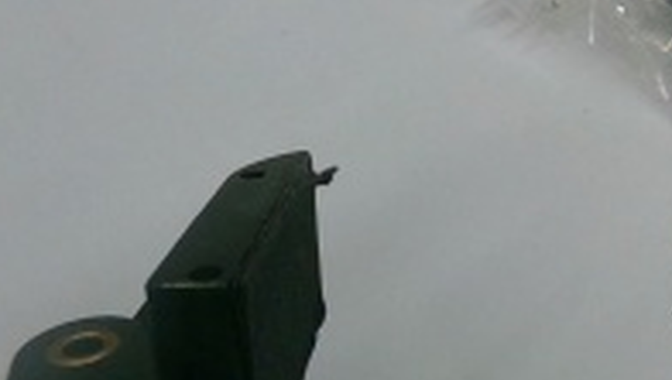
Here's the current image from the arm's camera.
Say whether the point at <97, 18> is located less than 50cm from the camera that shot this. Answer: Yes
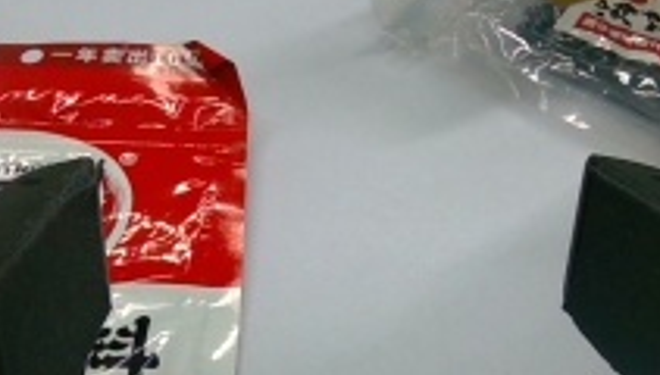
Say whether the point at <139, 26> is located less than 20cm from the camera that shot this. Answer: No
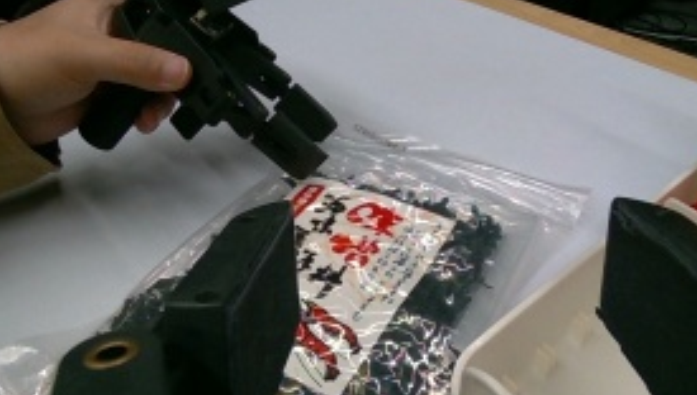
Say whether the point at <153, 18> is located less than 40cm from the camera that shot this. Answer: Yes
